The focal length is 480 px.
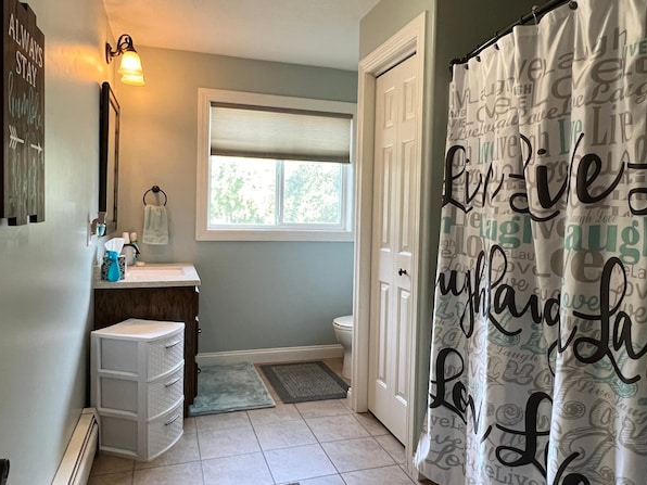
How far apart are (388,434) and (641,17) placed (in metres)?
2.20

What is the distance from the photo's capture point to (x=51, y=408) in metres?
1.69

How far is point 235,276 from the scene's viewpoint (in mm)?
3760

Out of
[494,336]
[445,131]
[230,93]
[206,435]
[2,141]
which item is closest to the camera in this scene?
[2,141]

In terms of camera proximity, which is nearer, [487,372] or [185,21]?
[487,372]

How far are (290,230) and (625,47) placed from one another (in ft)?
9.30

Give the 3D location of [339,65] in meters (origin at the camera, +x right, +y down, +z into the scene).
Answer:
(0.13, -1.43, 3.85)

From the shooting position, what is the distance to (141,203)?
3.52 metres

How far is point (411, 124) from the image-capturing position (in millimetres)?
2402

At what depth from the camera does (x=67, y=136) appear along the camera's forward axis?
1897 mm

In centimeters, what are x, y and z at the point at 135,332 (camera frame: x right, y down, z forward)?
(-95, 45, 240)

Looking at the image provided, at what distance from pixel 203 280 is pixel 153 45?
5.79ft

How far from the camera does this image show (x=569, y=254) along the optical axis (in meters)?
1.41

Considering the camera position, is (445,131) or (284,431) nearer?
(445,131)

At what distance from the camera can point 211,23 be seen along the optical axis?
10.00ft

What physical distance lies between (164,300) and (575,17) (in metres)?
2.33

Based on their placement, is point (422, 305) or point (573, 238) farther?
point (422, 305)

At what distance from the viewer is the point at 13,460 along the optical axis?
1.27 metres

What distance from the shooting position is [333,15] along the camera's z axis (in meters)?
2.89

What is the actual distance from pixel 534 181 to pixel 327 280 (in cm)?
256

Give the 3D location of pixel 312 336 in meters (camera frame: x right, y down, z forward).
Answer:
(-0.10, 0.79, 3.99)

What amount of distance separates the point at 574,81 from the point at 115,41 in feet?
10.0

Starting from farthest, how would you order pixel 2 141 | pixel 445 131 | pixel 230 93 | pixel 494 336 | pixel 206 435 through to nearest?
pixel 230 93 > pixel 206 435 > pixel 445 131 > pixel 494 336 > pixel 2 141
